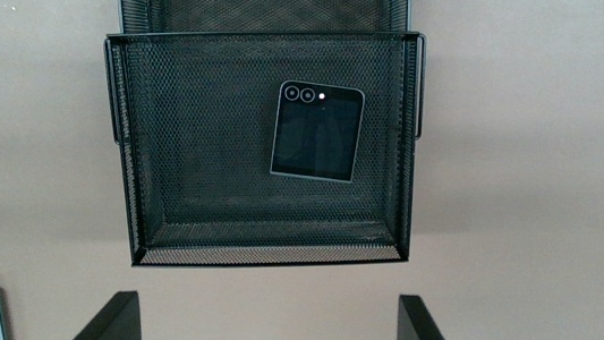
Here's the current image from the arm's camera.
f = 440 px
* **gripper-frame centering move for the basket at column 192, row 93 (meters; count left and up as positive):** [+0.111, +0.080]
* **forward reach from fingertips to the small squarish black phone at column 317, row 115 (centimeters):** 21.4
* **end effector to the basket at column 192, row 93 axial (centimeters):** 34.6
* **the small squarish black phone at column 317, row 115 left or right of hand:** right
